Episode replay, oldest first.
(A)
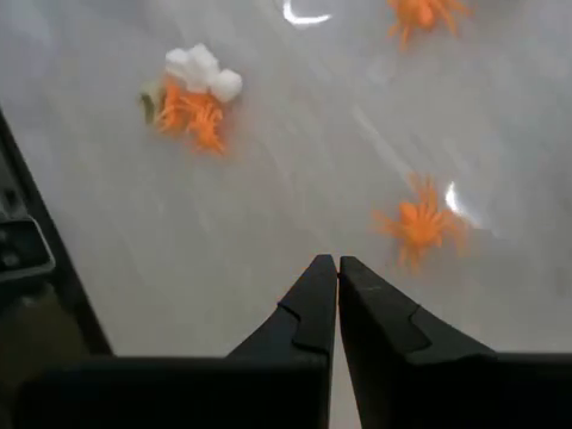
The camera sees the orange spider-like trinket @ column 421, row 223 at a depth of 13.6 cm.
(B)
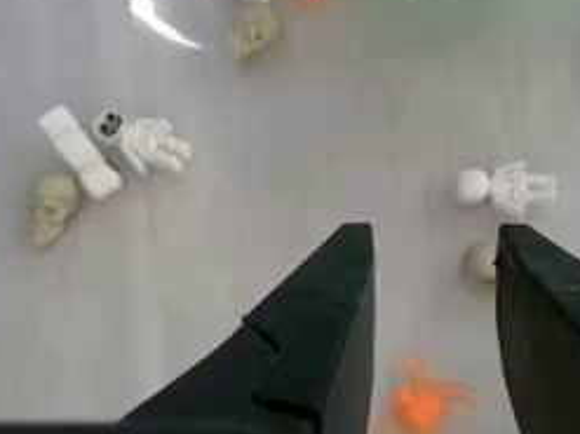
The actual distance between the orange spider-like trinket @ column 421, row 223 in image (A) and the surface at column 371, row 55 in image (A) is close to 6.6 cm.
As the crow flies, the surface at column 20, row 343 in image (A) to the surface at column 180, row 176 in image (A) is 16.3 cm.
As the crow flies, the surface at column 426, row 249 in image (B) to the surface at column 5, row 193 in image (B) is 14.9 cm.
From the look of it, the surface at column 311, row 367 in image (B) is 6.8 cm from the camera.
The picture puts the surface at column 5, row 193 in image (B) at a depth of 28.2 cm.
